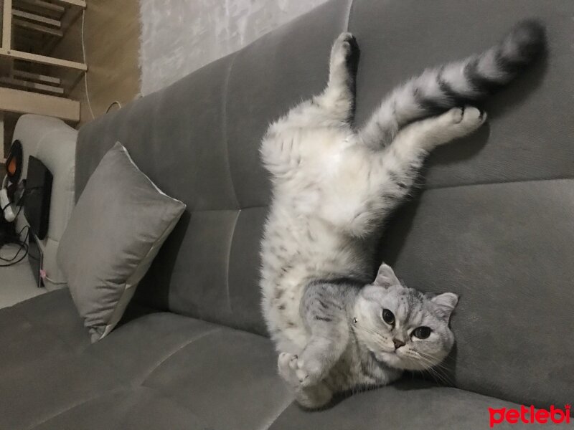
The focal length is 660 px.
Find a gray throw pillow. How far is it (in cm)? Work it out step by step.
Pixel: (113, 239)
Edge pixels: (92, 340), (126, 150)
Apparent span = sqrt((126 - 92)^2 + (340 - 150)^2) = 193 px
Actual span: about 40.6 cm
Distance = focal length * actual span / apparent span = 660 * 40.6 / 193 = 138.8 cm
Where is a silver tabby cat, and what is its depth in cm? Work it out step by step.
Pixel: (349, 216)
Edge pixels: (300, 402), (519, 24)
Apparent span = sqrt((519 - 300)^2 + (402 - 24)^2) = 437 px
Actual span: about 68.2 cm
Distance = focal length * actual span / apparent span = 660 * 68.2 / 437 = 103.0 cm
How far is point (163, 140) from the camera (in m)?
1.494
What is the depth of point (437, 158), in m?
0.987
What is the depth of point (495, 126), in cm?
93.1
